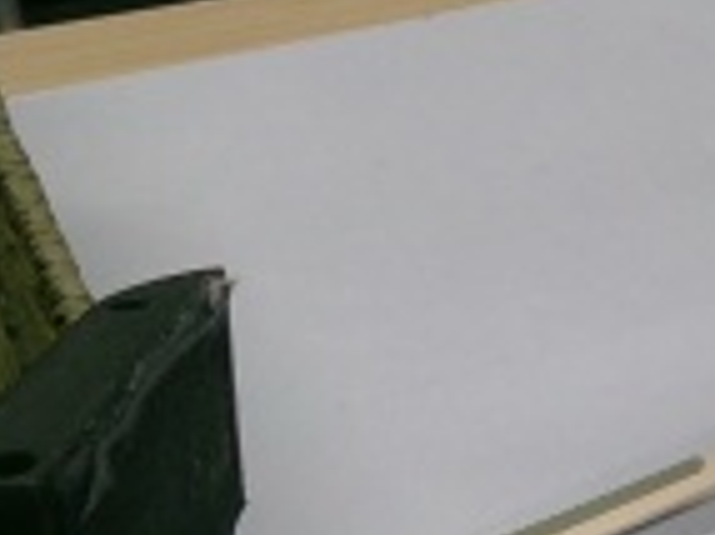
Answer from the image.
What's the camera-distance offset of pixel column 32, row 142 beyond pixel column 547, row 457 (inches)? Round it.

6

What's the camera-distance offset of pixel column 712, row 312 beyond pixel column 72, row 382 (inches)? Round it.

11

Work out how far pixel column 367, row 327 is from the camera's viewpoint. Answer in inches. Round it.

14

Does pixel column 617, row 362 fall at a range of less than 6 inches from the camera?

no

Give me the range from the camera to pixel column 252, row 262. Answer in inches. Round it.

15

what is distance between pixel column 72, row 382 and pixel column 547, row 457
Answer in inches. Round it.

9

